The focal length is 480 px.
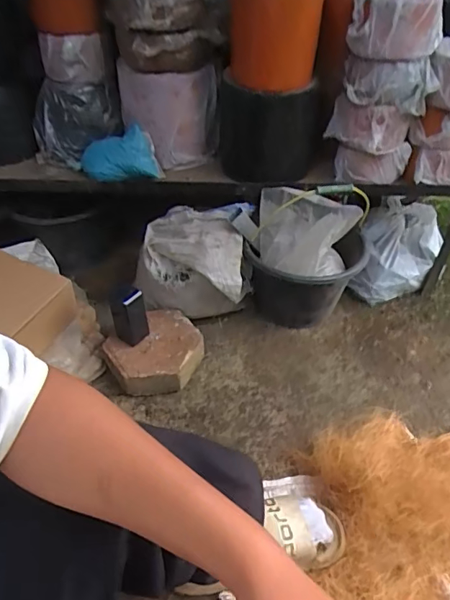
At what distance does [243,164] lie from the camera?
1.17 meters

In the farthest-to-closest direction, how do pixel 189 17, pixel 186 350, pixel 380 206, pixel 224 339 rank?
pixel 380 206 → pixel 224 339 → pixel 186 350 → pixel 189 17

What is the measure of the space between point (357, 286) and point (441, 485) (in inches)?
22.87

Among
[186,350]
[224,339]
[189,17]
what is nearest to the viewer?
[189,17]

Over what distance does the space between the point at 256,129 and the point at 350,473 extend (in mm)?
737

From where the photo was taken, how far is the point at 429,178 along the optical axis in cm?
107.7

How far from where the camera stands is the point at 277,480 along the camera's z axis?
2.902 feet

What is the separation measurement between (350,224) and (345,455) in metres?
0.47

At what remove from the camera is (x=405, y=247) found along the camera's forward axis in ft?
4.04

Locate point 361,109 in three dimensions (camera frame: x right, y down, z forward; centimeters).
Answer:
(27.9, -38.8, 97.2)

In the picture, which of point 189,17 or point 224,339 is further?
point 224,339

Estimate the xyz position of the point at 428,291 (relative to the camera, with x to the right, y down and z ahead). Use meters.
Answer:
(0.551, -0.022, 1.277)

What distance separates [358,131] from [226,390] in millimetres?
628

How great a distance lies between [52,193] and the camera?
1016 millimetres

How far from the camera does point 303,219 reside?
1120mm

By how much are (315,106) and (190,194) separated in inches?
12.74

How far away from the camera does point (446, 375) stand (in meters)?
1.11

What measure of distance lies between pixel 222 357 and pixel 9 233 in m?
0.57

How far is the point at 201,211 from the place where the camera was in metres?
1.06

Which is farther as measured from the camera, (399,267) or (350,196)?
(399,267)

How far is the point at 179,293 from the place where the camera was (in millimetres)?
1068

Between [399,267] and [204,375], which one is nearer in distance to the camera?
[204,375]

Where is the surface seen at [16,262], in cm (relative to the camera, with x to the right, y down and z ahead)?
(-44.0, -7.9, 101.0)
